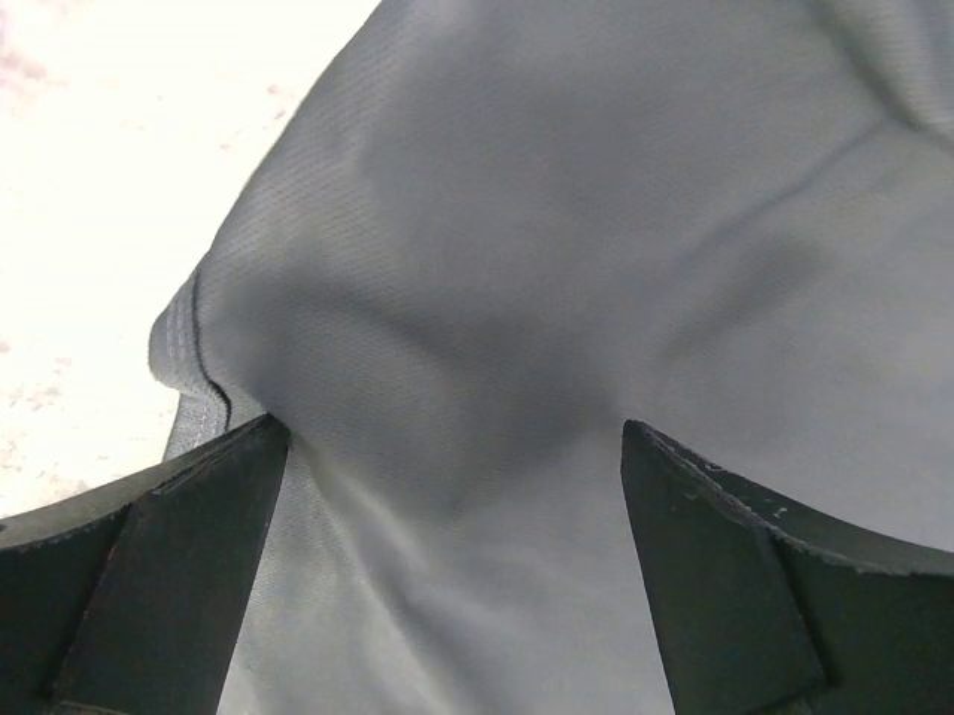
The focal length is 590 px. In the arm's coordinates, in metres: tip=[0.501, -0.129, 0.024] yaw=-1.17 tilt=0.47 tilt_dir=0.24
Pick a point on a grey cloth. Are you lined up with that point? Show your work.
Grey cloth: at (538, 224)
Where the gripper would land: (451, 426)
Error right in the image ≈ 0.020 m
Error up in the image ≈ 0.052 m
Image right, in the arm's axes = (cos(yaw), sin(yaw)) = (cos(-1.17), sin(-1.17)) = (0.390, -0.921)
Image up, in the arm's axes = (-sin(yaw), cos(yaw)) = (0.921, 0.390)
Move = error right × image right + error up × image up = 0.020 × (0.390, -0.921) + 0.052 × (0.921, 0.390) = (0.056, 0.002) m
New position = tip + move = (0.501, -0.129) + (0.056, 0.002) = (0.557, -0.127) m
Length of the move = √(0.056² + 0.002²) = 0.056 m
Lined up (within 0.02 m)? 0.056 ≥ 0.02, so no
